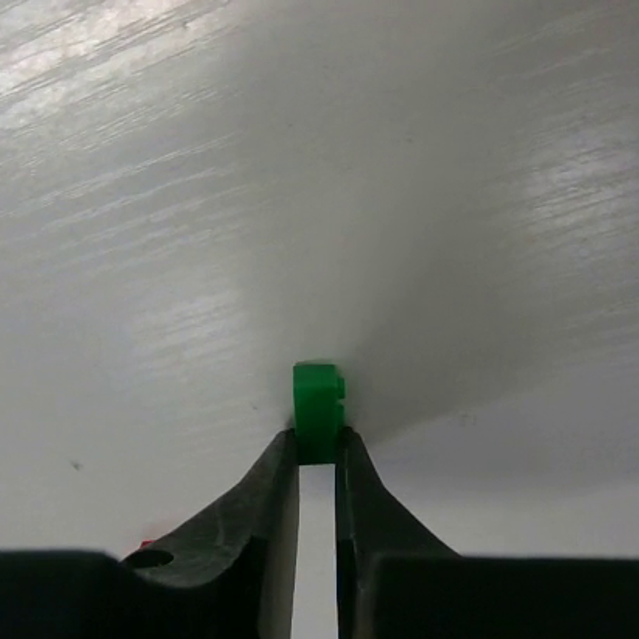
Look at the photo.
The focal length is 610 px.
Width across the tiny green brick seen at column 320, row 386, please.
0.4 inches
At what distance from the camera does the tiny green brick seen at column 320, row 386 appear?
5.3 inches
